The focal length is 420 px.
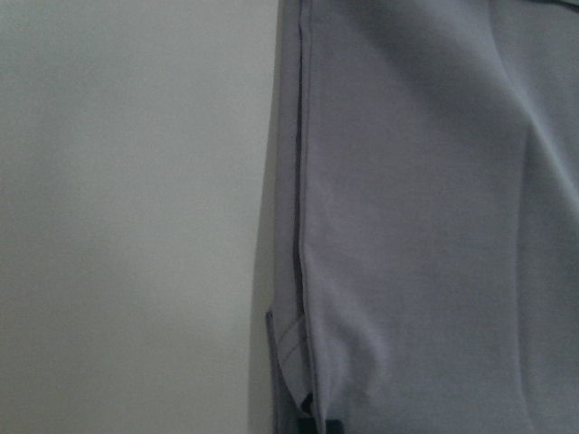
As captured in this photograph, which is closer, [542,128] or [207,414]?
[207,414]

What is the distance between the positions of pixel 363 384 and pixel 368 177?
0.337 ft

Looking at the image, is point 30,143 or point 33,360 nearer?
point 33,360

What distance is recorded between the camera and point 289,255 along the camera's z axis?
201 millimetres

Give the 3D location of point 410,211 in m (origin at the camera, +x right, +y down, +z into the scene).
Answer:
(0.063, -0.004, 0.220)

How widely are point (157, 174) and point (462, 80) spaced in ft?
0.58

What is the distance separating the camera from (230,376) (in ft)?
0.63

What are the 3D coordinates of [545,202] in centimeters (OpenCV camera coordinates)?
(13.6, -0.9, 22.3)

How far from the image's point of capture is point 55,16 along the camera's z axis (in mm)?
249

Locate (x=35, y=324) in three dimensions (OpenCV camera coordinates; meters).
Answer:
(-0.120, 0.049, 0.197)

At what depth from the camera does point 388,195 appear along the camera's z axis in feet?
0.73

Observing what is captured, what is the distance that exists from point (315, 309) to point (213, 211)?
0.07 m

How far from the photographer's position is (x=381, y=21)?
248 mm

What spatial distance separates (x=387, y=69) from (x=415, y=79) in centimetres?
1.7

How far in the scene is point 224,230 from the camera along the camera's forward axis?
21.2 cm

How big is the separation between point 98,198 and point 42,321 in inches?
2.53

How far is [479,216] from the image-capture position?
8.77 inches

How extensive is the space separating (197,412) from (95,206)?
11.3cm

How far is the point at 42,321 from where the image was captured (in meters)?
0.20

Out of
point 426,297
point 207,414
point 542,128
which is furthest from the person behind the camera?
point 542,128

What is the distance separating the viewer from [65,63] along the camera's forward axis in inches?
9.45

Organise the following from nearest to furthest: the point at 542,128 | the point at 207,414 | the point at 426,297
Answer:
1. the point at 207,414
2. the point at 426,297
3. the point at 542,128

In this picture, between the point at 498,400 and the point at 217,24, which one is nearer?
the point at 498,400
